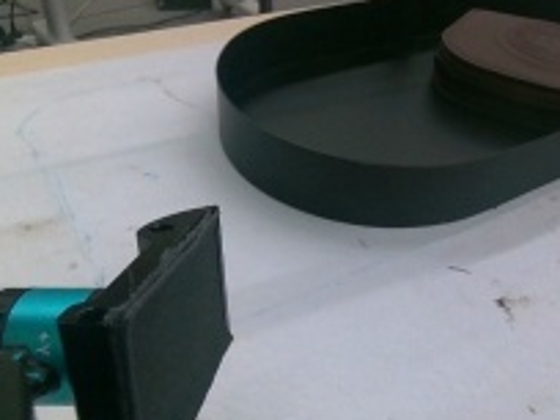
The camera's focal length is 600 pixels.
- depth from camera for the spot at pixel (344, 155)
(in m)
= 0.277
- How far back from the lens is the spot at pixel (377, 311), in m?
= 0.203
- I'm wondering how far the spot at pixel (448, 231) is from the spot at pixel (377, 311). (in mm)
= 54
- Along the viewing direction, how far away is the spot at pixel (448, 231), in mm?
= 235
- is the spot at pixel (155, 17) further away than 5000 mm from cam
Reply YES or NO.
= NO
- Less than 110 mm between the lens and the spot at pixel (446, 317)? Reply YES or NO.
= NO
